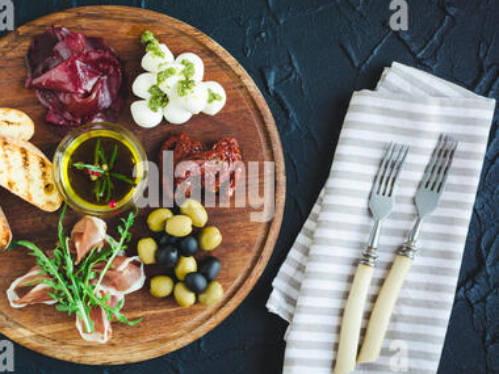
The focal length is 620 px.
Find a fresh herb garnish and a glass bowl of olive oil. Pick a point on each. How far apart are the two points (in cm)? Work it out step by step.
Fresh herb garnish: at (82, 274), depth ≈ 53.0 cm
Glass bowl of olive oil: at (100, 168), depth ≈ 51.7 cm
Gap across the image ≈ 9.3 cm
Depth gap = 53.0 − 51.7 = 1.3 cm
Distance = √(gap across the image² + depth gap²) = √(9.3² + 1.3²) = 9.4 cm
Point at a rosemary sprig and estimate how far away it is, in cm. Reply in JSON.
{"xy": [103, 172], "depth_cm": 51.6}
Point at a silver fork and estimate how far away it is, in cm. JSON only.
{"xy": [368, 256], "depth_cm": 52.8}
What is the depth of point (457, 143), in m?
0.540
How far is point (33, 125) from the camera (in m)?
0.532
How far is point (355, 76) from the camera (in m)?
0.573
